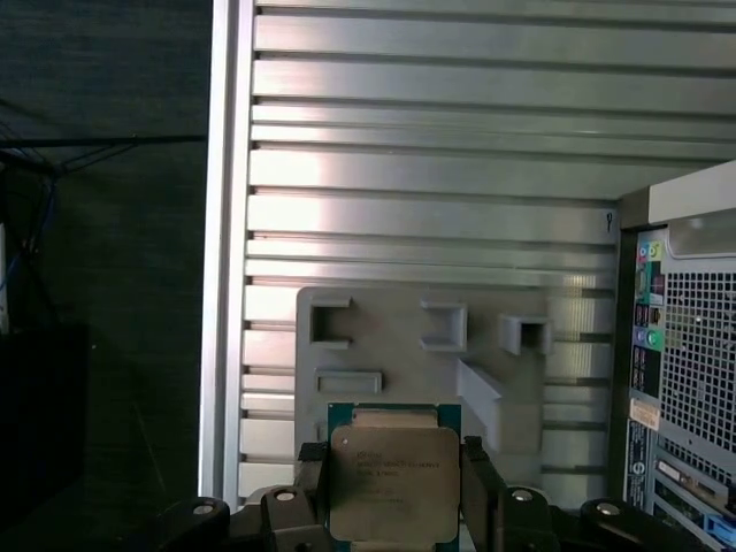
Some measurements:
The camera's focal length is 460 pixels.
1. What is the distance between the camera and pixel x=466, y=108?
15.8 in from the camera.
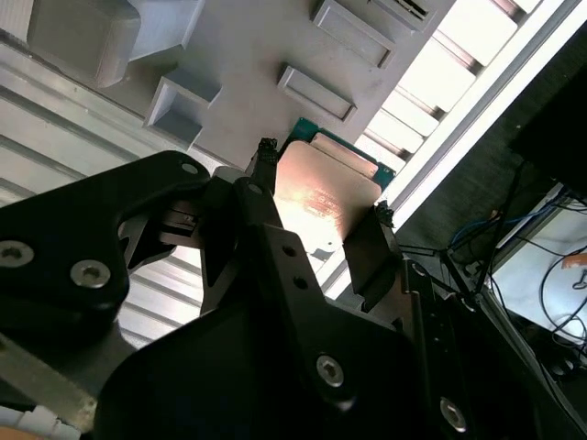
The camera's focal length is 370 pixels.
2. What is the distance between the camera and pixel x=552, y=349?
61.1 in from the camera.
